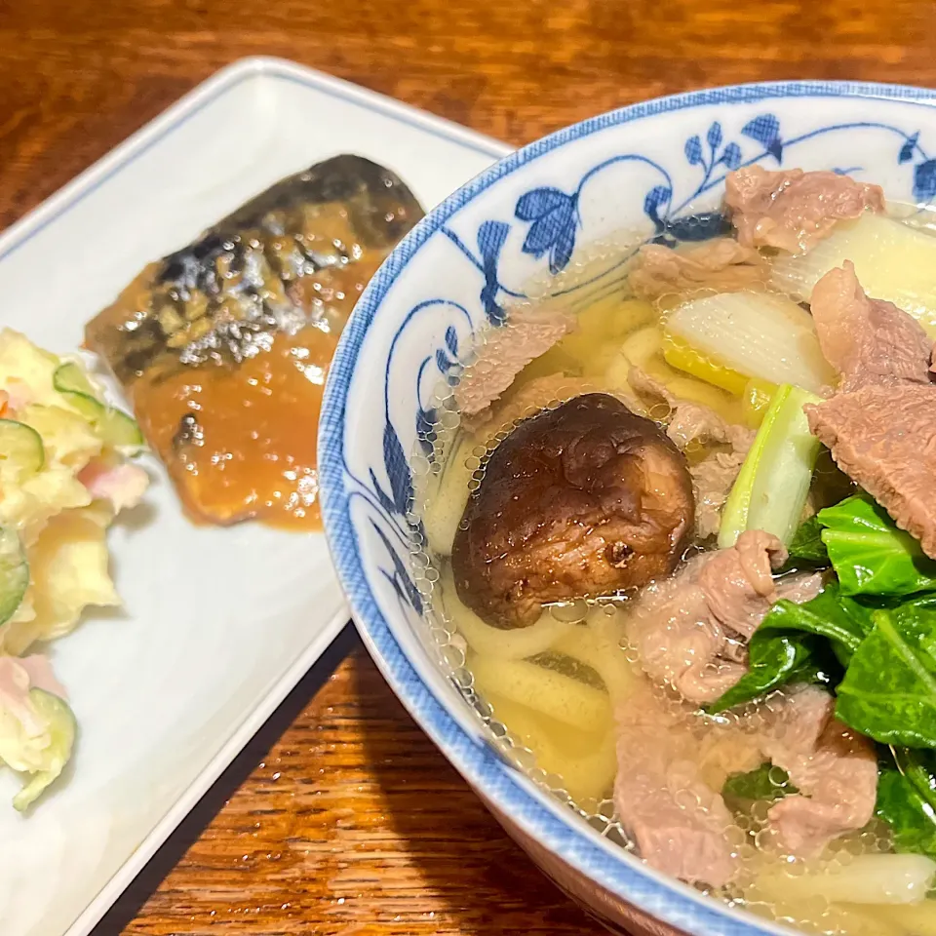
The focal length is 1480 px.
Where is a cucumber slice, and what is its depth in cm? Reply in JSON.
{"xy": [55, 748], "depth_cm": 30.4}
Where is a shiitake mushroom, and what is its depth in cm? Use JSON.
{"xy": [572, 512], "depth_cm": 25.5}
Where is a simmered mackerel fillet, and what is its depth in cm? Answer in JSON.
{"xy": [253, 337], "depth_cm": 36.4}
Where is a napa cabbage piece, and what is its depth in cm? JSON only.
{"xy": [773, 472], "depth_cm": 26.3}
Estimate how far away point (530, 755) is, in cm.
24.8
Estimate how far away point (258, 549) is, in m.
0.344
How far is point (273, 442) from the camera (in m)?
0.353
